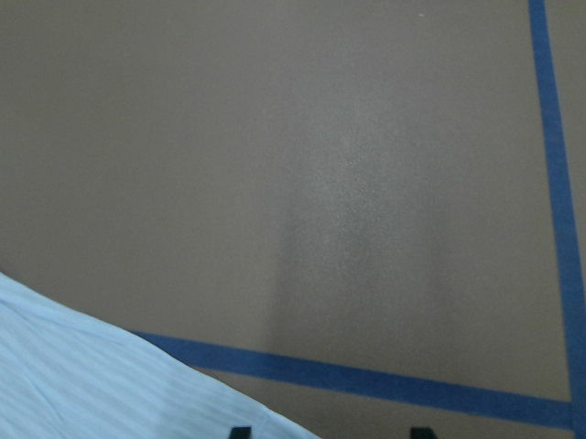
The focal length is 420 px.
Is the spot at (68, 132) nearer the camera than the spot at (398, 359) is?
No.
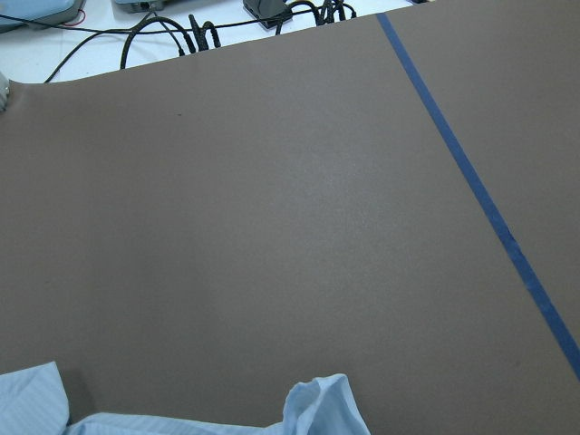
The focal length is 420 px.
Is the spot at (26, 36) nearer the camera than the spot at (321, 90) is?
No.
